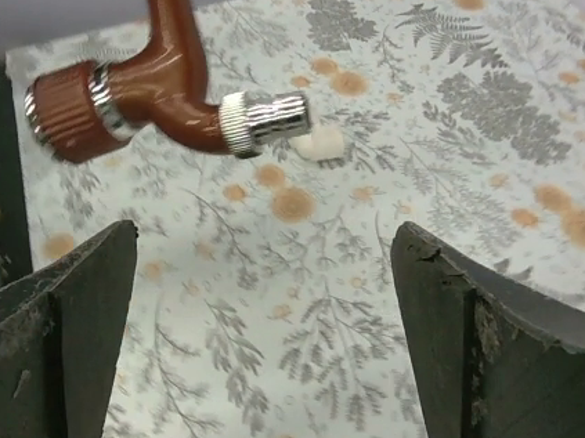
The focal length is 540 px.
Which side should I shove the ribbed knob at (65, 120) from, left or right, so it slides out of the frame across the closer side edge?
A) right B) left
A
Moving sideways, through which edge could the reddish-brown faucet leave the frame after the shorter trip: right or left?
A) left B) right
A
